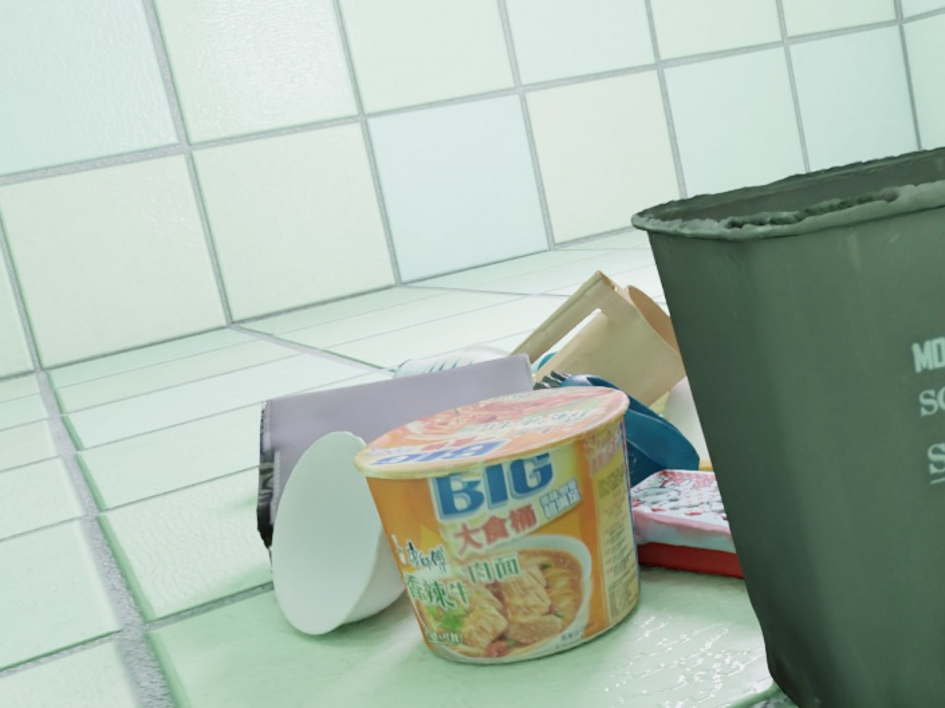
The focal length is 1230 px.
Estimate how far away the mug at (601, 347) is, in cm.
94.7
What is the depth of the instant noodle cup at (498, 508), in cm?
66.5
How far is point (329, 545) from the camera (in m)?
0.706
